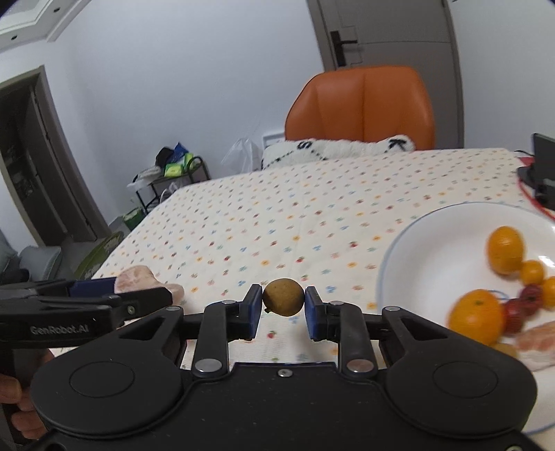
1. Q: distance between the surface at x=288, y=36 and the surface at x=273, y=358?
A: 2.51 m
B: 1.66 m
B
2. How much further away from here is the surface at x=135, y=85 than the surface at x=273, y=358?
A: 2.65 m
B: 0.72 m
C: 5.08 m
D: 1.38 m
D
3. How much distance separates the camera from the surface at x=208, y=333?
A: 0.07 m
B: 0.04 m
A
4. Where along the depth axis is the surface at x=306, y=151, counting from the camera?
A: 1.07 m
B: 0.71 m
B
5. Work out how far the surface at x=88, y=86 is from the camera's viewpoint.
A: 6.68 m
B: 1.56 m
C: 3.23 m
D: 0.75 m
B
